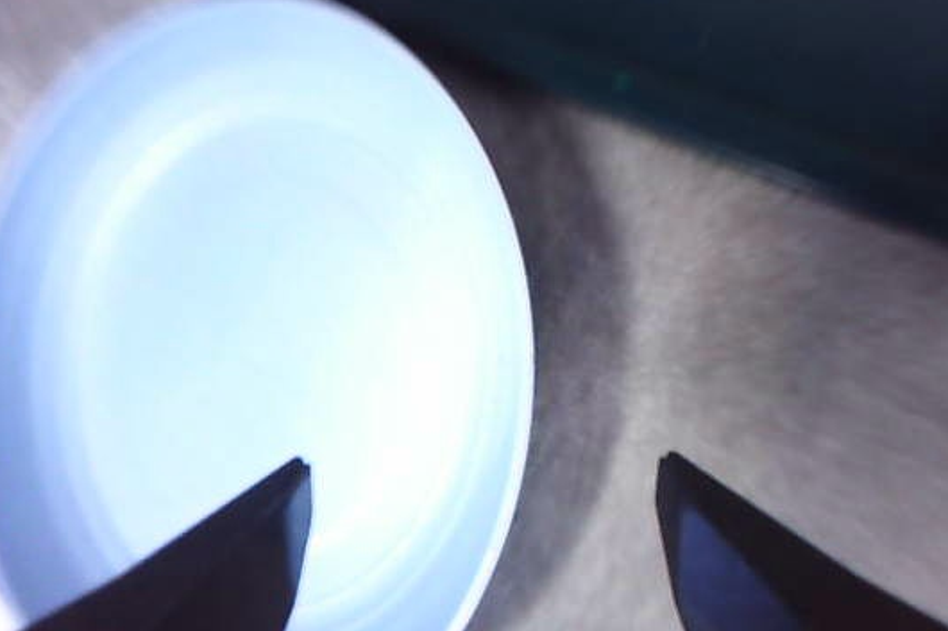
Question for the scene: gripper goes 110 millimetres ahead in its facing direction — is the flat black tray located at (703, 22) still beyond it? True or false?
False
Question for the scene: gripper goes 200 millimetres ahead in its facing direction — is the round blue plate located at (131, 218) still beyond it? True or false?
False
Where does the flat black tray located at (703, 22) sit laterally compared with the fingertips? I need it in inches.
1.9 inches to the right
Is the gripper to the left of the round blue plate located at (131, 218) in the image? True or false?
False
